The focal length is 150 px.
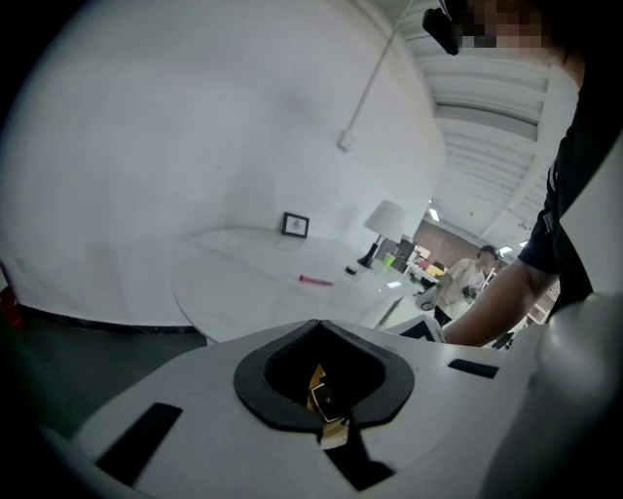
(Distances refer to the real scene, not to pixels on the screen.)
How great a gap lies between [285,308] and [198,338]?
0.876 metres

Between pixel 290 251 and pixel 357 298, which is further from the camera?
pixel 290 251

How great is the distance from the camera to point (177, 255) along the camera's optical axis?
28.2 centimetres

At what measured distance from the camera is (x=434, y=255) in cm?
435.4

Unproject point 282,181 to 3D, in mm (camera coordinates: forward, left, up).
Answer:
(639, 150, 317)

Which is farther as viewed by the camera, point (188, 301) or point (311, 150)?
point (311, 150)

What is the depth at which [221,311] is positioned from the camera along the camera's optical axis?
0.225 metres

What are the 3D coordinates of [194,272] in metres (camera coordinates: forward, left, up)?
(0.268, 0.265, -0.049)

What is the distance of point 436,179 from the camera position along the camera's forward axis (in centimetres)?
169.4

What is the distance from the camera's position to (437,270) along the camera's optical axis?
3.140 m

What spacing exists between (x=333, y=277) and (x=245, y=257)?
1.001 feet

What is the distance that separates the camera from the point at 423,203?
1.730 meters

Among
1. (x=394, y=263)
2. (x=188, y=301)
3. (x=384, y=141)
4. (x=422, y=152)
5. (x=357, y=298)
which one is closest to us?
(x=188, y=301)

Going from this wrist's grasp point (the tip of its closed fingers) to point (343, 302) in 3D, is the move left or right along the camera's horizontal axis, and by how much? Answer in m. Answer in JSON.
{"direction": "right", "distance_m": 0.072}

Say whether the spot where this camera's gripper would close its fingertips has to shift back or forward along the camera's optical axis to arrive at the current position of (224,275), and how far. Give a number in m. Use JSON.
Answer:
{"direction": "forward", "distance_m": 0.200}

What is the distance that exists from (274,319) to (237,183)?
0.544 m

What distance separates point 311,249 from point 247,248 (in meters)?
0.302

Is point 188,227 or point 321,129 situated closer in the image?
point 188,227

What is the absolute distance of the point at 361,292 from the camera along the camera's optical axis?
0.500 meters

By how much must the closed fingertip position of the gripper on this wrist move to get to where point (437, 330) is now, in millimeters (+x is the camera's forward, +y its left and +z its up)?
(22, -138, -43)

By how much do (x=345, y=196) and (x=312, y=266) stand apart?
56.3cm

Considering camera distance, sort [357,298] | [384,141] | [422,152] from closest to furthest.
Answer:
[357,298] < [384,141] < [422,152]

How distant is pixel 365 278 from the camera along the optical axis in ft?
2.089

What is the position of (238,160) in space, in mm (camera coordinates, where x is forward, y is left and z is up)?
(493, 302, 356)

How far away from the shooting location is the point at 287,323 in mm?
267

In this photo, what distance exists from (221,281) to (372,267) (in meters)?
0.751

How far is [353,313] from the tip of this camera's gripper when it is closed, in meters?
0.306
